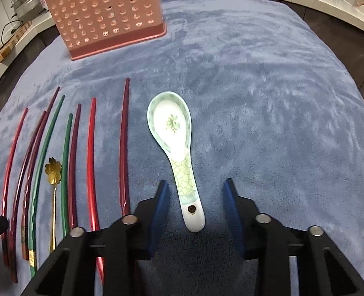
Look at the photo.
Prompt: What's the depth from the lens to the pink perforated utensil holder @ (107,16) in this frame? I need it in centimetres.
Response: Roughly 20 centimetres from the viewpoint.

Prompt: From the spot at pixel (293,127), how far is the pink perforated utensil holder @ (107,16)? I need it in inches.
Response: Around 11 inches, point to point.

